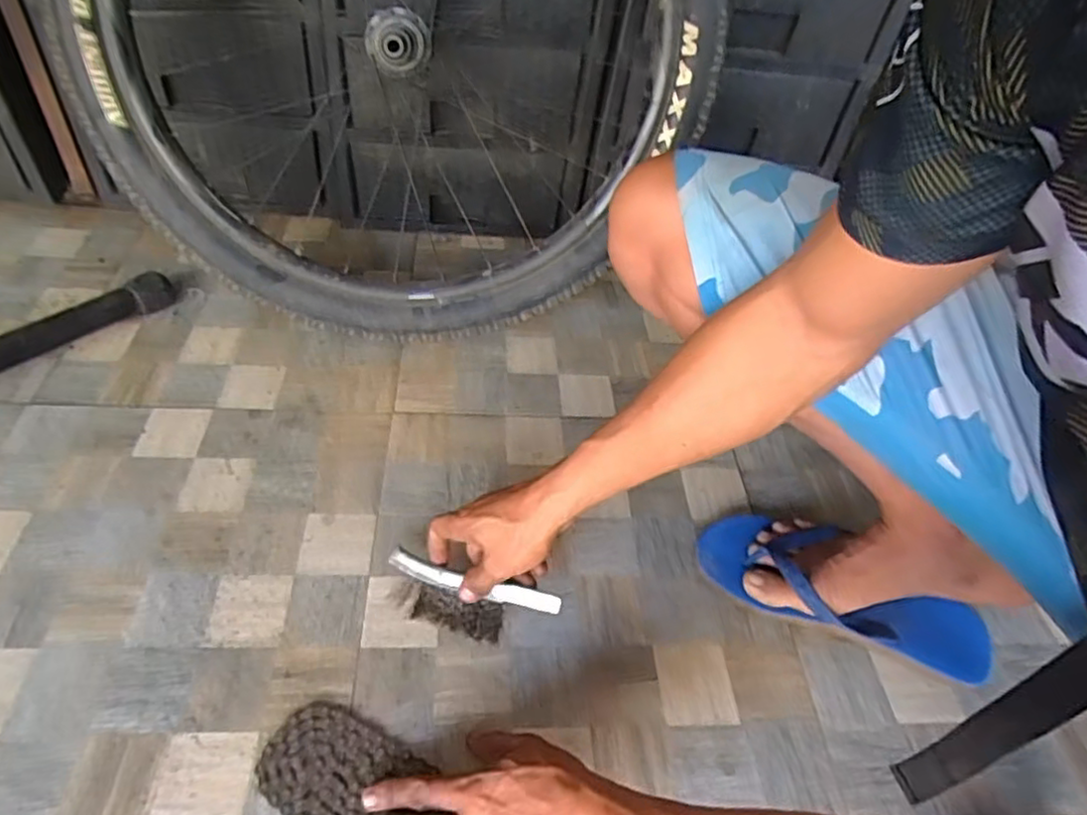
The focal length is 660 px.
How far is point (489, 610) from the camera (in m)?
0.57
